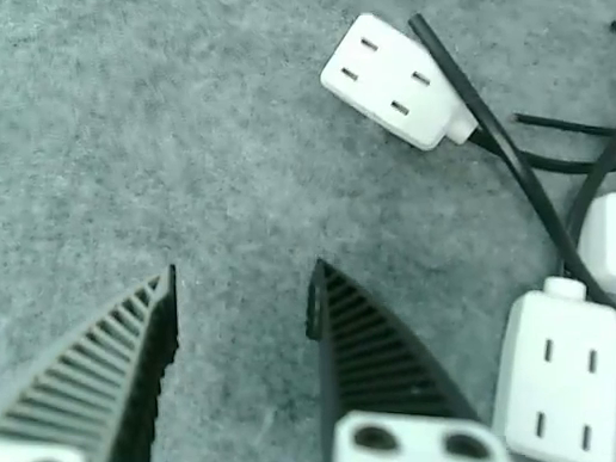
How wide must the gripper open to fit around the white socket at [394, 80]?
29 mm
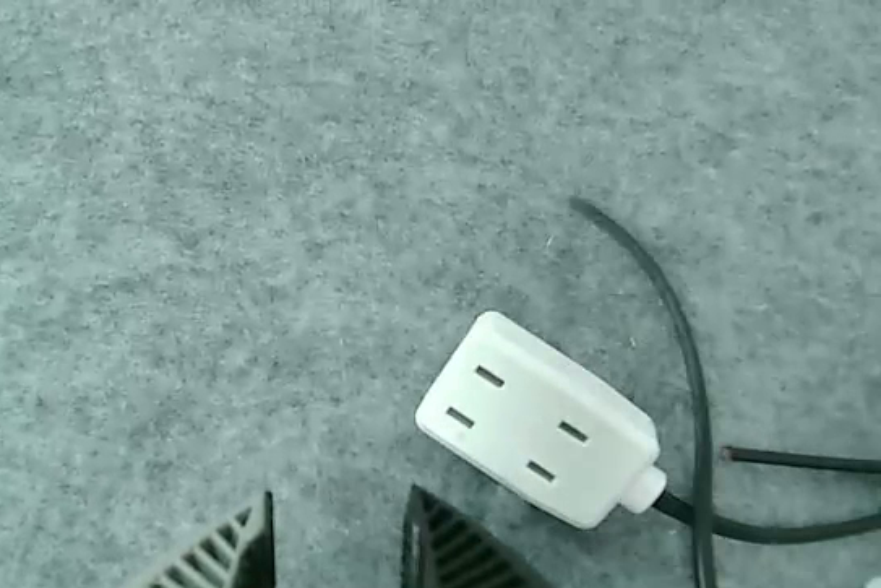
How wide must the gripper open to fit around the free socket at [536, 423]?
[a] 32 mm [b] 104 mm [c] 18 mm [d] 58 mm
a
